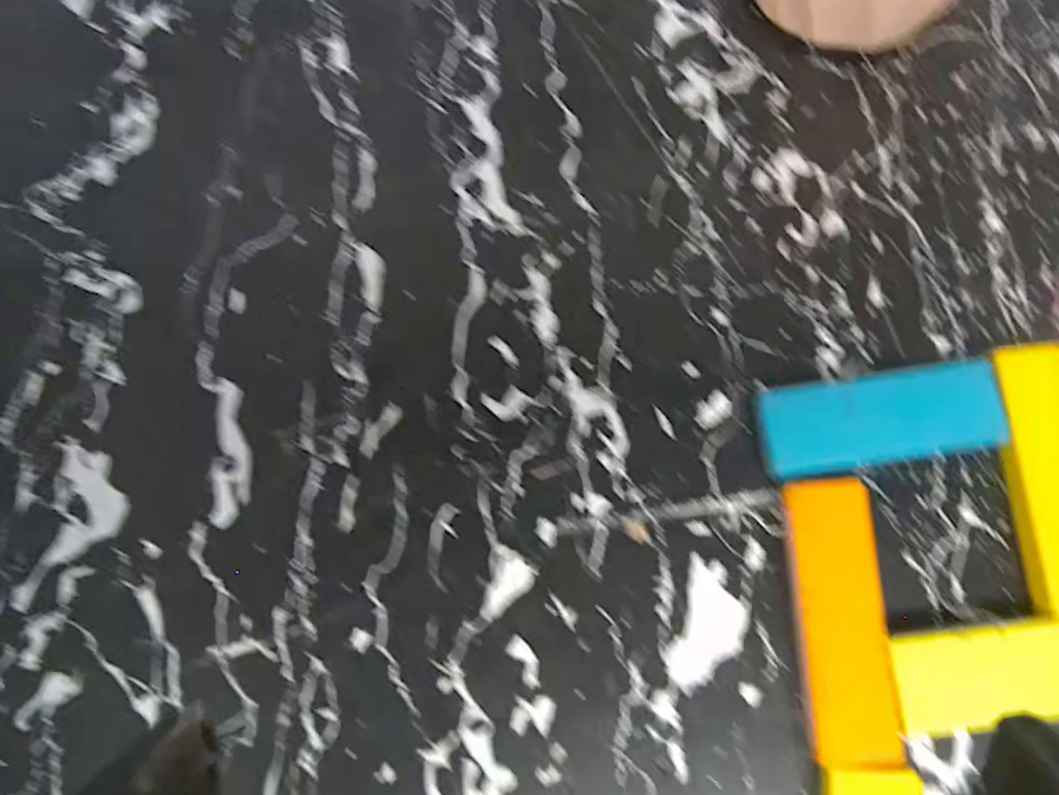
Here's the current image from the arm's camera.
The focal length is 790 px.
(1) How long would the teal block at pixel (928, 411) be if I held it up to a ruler in mm?
Solution: 93 millimeters
(2) Tell me how far it is between the teal block at pixel (928, 411) and the pale yellow block at pixel (975, 677). (Unit: mm)
Solution: 87 millimeters
